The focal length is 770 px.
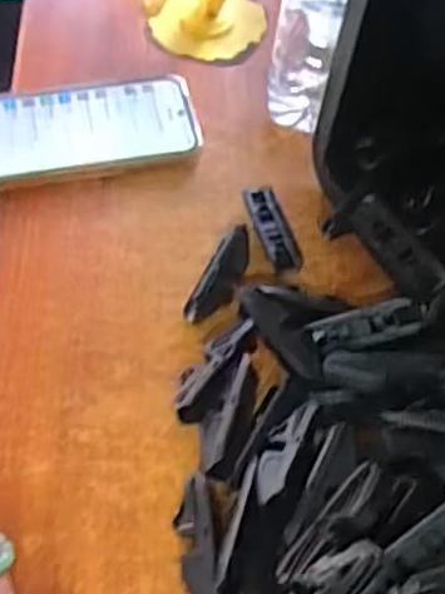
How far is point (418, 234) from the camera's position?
456mm

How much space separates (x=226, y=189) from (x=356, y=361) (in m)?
0.157

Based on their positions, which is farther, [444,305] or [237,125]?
[237,125]

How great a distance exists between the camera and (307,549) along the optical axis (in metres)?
0.355

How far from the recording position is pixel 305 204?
519mm

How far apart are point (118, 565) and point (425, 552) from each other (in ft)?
0.501

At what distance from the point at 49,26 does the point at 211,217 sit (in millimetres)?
245

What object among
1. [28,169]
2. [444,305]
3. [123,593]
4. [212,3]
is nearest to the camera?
[123,593]

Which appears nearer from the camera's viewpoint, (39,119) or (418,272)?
(418,272)

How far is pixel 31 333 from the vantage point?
0.456m

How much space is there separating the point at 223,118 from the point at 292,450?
27.4cm

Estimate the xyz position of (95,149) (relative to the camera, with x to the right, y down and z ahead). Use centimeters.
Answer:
(-8.8, -10.2, 52.8)

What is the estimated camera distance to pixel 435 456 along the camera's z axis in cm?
38.5

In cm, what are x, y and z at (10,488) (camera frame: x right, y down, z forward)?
(-11.4, 10.3, 40.8)

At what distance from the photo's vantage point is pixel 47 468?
41.4 centimetres

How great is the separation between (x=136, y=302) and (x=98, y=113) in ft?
0.506

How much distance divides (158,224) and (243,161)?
8.3 cm

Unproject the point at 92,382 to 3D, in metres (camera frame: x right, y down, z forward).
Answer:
(-0.076, 0.050, 0.445)

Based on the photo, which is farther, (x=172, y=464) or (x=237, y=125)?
(x=237, y=125)

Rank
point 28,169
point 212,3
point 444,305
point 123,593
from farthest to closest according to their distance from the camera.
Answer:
point 212,3, point 28,169, point 444,305, point 123,593

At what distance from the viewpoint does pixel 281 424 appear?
41.7 cm

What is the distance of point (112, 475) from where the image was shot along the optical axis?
41.7 centimetres

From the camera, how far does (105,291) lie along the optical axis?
478mm
